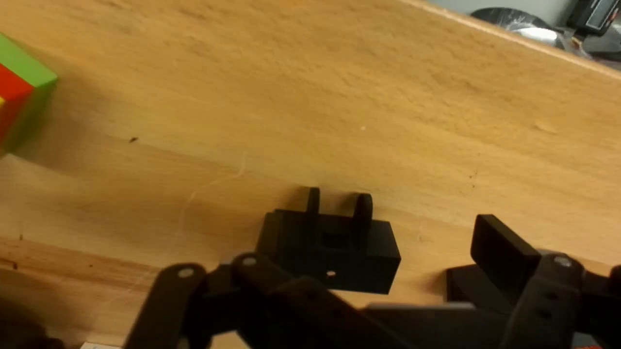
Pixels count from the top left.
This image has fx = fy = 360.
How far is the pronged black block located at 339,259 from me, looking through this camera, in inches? about 8.0 in
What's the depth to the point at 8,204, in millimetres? about 226 mm
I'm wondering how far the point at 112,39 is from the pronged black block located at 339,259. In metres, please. about 0.165 m
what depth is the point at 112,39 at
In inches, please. about 6.9 in
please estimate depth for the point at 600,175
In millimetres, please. about 218 mm
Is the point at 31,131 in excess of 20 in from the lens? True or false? false
